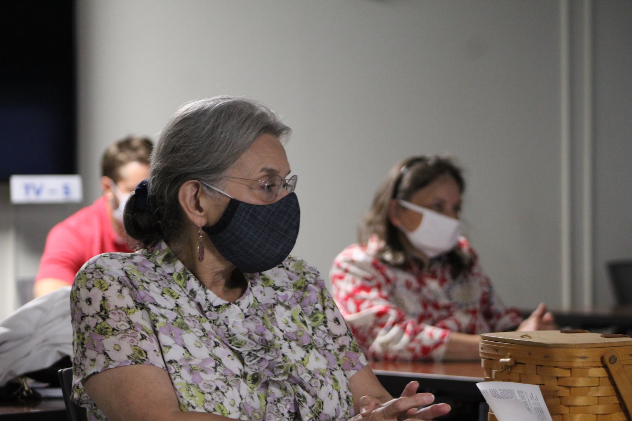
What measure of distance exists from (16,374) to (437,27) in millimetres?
5714

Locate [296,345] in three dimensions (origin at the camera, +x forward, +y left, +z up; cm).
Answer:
(309, 4, -30)

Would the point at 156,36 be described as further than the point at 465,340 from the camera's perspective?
Yes

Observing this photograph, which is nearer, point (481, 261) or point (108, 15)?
point (108, 15)

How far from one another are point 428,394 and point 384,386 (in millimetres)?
1179

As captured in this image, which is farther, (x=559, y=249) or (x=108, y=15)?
(x=559, y=249)

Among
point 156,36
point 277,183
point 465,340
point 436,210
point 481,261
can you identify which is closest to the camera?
point 277,183

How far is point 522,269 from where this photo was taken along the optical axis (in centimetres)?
970

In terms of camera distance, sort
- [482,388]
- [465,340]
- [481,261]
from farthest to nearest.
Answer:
[481,261] > [465,340] > [482,388]

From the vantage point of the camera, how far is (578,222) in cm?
1020

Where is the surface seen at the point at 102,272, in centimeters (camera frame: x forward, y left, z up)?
(278, 42, -12)

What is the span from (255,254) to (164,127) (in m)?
0.37

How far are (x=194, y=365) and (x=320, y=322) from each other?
56 cm

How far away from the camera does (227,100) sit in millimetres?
3145

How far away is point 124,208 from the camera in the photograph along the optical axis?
3.24 meters

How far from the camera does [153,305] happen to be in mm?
2809

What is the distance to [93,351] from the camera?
263cm

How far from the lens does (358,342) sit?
4875 mm

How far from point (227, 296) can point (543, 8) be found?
714 cm

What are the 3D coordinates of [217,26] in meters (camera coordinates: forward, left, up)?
(6.87, 0.48, 0.90)

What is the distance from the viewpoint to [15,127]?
6.06 meters

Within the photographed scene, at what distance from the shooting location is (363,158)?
7.89 m

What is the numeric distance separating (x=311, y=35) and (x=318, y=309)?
4.35m
